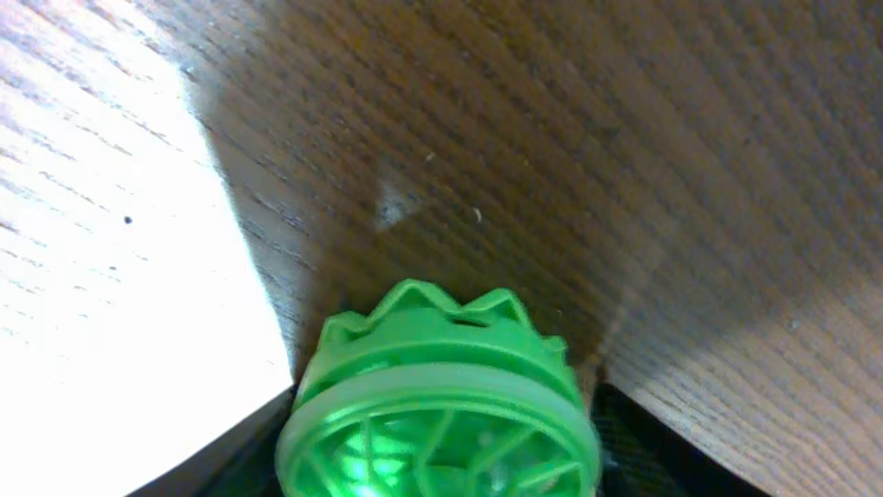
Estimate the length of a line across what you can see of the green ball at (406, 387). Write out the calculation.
Physical size ≈ 4.6 cm
Endpoints: (300, 387), (577, 387)
Size in the image = 577 - 300 = 277 px
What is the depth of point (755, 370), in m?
0.096
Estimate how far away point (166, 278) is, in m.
0.078
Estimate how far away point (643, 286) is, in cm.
8.1
